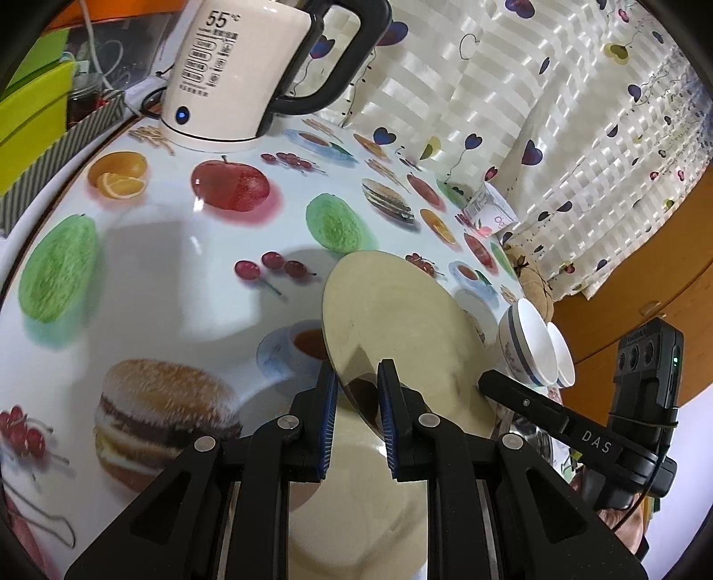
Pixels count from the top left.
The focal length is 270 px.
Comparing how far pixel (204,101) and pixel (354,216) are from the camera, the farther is pixel (354,216).
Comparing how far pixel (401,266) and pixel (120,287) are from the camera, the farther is pixel (401,266).
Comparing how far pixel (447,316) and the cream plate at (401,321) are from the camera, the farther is pixel (447,316).
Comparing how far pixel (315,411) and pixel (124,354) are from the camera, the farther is pixel (124,354).
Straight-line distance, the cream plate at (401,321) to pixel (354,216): 173 millimeters.
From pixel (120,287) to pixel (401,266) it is 201 millimeters.
